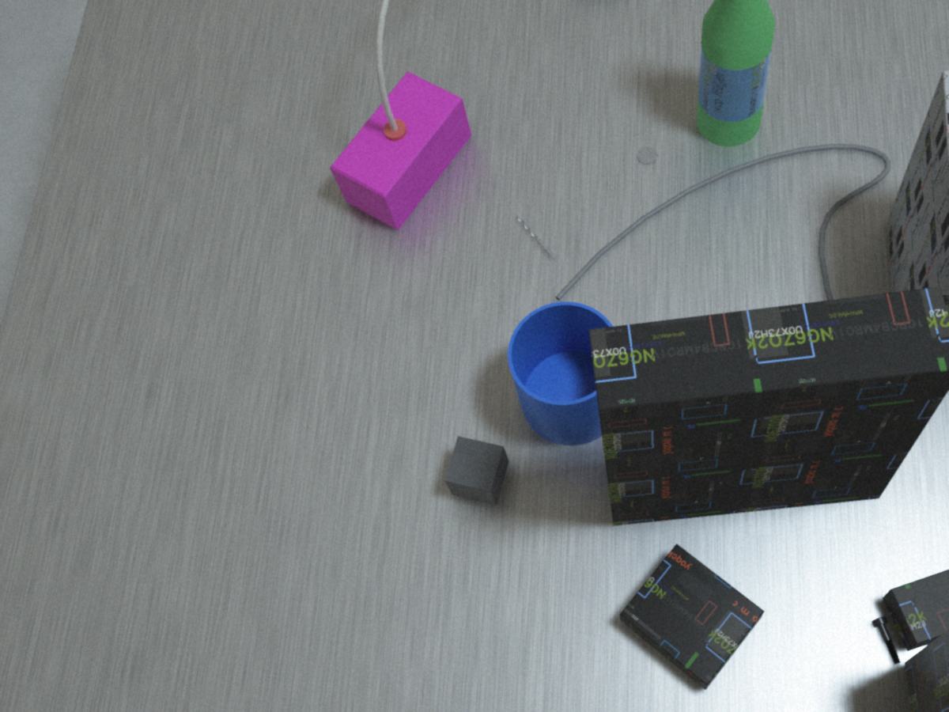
| sensor-to-box at (691,615) distance | 86.6 centimetres. |
| lens-to-block at (477,470) distance | 92.6 centimetres. |
| measured depth of the bolt at (886,638) | 85.8 centimetres. |
